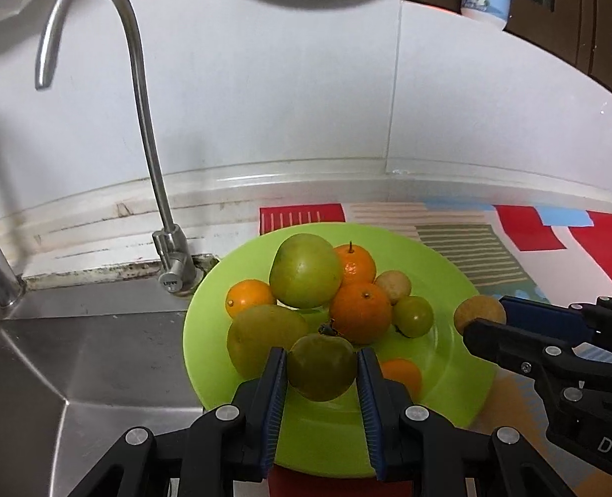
From where this photo was taken, how far away is the sink at (76, 363)? Around 20.3 centimeters.
Estimate how far the green tomato at (321, 366) lies from the sink at (76, 363) in the physical scene. Around 24.1 centimeters.
In the actual world, the small orange at (402, 373) is how far from the tap at (146, 140)? Around 22.7 centimeters.
How far off is the small orange at (402, 373) from whoever took this picture? Around 14.8 centimeters.
depth from camera for the green tomato at (321, 366) Around 10.4 centimeters.
How far from the camera would you say the tap at (146, 140) is? Around 19.1 centimeters.
Pick the farther one: the spot at (430, 223) or the green plate at (445, 378). The spot at (430, 223).
